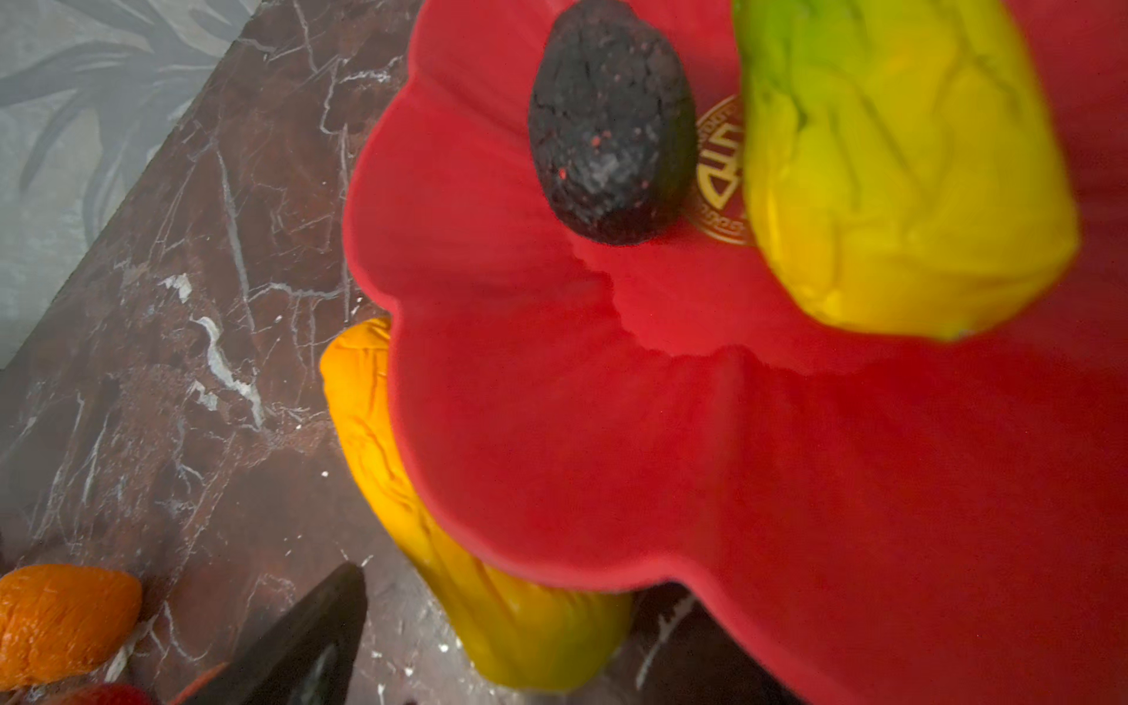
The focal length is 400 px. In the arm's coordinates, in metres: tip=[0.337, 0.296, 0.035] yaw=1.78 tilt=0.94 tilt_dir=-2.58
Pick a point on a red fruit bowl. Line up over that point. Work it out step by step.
Red fruit bowl: at (879, 493)
Going straight down, the gripper lands at: (545, 581)
Offset right in the image ≈ 0.069 m
Offset up in the image ≈ 0.016 m
Image right, in the arm's axes = (cos(yaw), sin(yaw)) = (cos(1.78), sin(1.78)) = (-0.208, 0.978)
Image up, in the arm's axes = (-sin(yaw), cos(yaw)) = (-0.978, -0.208)
Move = offset right × image right + offset up × image up = 0.069 × (-0.208, 0.978) + 0.016 × (-0.978, -0.208) = (-0.030, 0.064) m
Goal = tip + move = (0.337, 0.296) + (-0.030, 0.064) = (0.307, 0.360) m
Distance to move = √((-0.030)² + 0.064²) = 0.071 m
Lined up before moving (within 0.02 m)? 0.071 ≥ 0.02, so no
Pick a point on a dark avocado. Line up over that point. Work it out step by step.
Dark avocado: at (613, 116)
Going straight down, the gripper lands at: (545, 581)
Offset right in the image ≈ 0.032 m
Offset up in the image ≈ 0.096 m
Image right, in the arm's axes = (cos(yaw), sin(yaw)) = (cos(1.78), sin(1.78)) = (-0.208, 0.978)
Image up, in the arm's axes = (-sin(yaw), cos(yaw)) = (-0.978, -0.208)
Move = offset right × image right + offset up × image up = 0.032 × (-0.208, 0.978) + 0.096 × (-0.978, -0.208) = (-0.101, 0.011) m
Goal = tip + move = (0.337, 0.296) + (-0.101, 0.011) = (0.236, 0.307) m
Distance to move = √((-0.101)² + 0.011²) = 0.102 m
Lined up before moving (within 0.02 m)? 0.102 ≥ 0.02, so no
